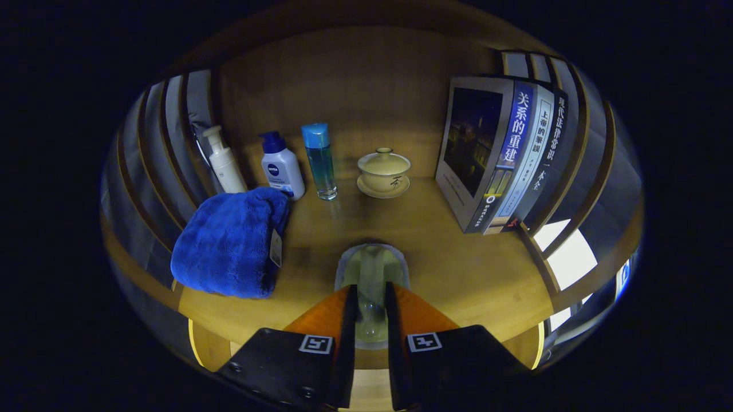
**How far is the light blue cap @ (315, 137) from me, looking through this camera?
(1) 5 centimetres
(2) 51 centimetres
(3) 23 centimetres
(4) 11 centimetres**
3

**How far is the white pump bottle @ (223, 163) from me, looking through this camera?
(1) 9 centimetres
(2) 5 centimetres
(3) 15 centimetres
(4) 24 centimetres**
4

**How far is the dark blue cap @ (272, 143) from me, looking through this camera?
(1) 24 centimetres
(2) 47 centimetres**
1

